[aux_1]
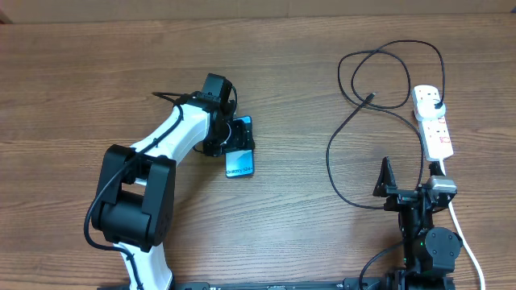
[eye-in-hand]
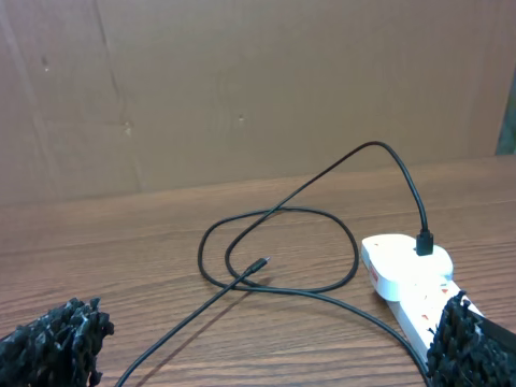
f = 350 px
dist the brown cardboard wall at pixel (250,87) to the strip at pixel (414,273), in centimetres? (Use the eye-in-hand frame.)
39.4 cm
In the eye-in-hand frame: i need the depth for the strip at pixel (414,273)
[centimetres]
29.2 cm
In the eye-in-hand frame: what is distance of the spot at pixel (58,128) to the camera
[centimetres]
58.7 cm
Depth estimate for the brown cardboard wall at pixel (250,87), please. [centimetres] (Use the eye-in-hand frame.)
56.9 cm
